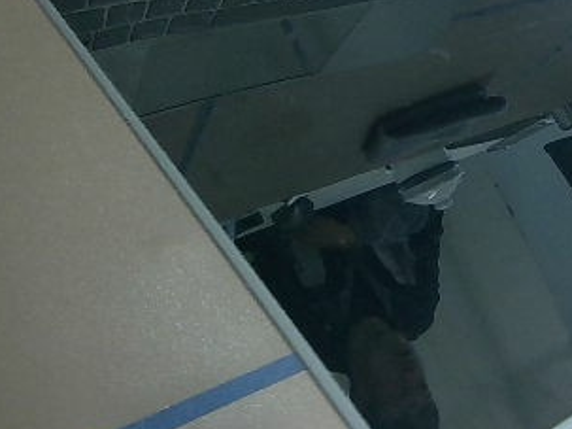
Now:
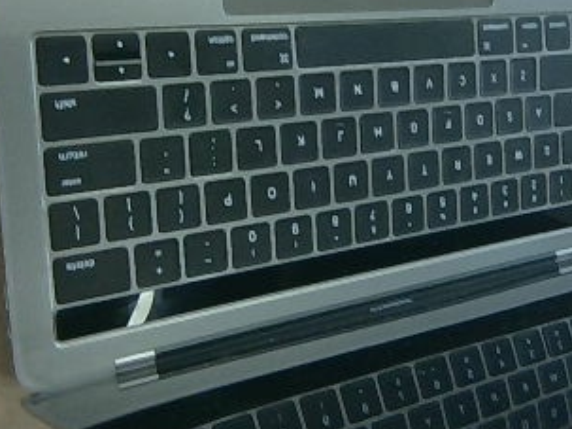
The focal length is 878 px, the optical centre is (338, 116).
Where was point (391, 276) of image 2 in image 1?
out of view
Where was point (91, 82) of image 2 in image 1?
out of view
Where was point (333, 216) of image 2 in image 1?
out of view
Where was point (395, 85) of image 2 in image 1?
out of view
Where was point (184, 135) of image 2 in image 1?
out of view
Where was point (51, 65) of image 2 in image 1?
out of view
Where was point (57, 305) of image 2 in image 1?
out of view
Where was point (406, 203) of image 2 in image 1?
out of view
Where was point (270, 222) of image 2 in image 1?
out of view
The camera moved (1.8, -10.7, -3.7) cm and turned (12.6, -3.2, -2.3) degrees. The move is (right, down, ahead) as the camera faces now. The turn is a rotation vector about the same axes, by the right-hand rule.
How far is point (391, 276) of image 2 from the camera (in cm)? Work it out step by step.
In image 1: out of view, so can't triangulate
Depth ≈ 37.7 cm
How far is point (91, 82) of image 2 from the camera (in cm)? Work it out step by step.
In image 1: out of view, so can't triangulate
Depth ≈ 30.2 cm
